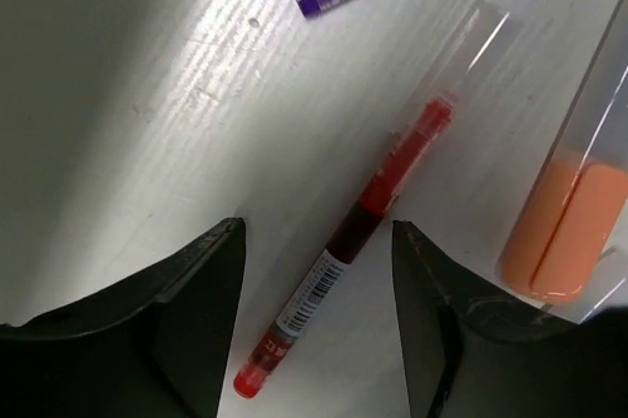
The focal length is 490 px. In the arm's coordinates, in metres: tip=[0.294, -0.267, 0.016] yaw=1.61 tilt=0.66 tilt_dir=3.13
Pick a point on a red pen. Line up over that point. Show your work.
Red pen: at (364, 218)
Going straight down, the gripper lands at: (316, 228)
Offset right in the image ≈ 0.014 m
Offset up in the image ≈ 0.004 m
Image right, in the arm's axes = (cos(yaw), sin(yaw)) = (cos(1.61), sin(1.61)) = (-0.039, 0.999)
Image up, in the arm's axes = (-sin(yaw), cos(yaw)) = (-0.999, -0.039)
Move = offset right × image right + offset up × image up = 0.014 × (-0.039, 0.999) + 0.004 × (-0.999, -0.039) = (-0.005, 0.014) m
Target = tip + move = (0.294, -0.267) + (-0.005, 0.014) = (0.289, -0.253) m
Length of the move = √((-0.005)² + 0.014²) = 0.015 m
Already lined up (within 0.02 m)? 0.015 < 0.02, so yes
